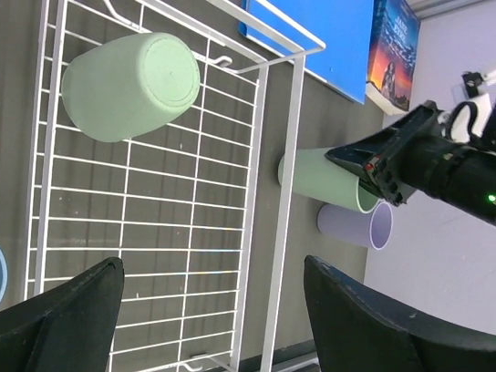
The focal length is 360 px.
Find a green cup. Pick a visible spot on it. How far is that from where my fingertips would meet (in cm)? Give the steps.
Where the fingertips would meet: at (212, 265), depth ≈ 14.9 cm
Green cup: at (132, 87), depth ≈ 23.5 cm
Forward = object depth - fingertip depth = 23.5 - 14.9 = 8.6 cm
Right of the fingertips ≈ -5.2 cm
Down from the fingertips ≈ -10.7 cm
Total distance = √(forward² + right² + down²) = √(8.6² + (-5.2)² + (-10.7)²) = 14.7 cm
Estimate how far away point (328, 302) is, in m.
0.113
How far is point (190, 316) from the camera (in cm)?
46.2
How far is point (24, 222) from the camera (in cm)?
33.0
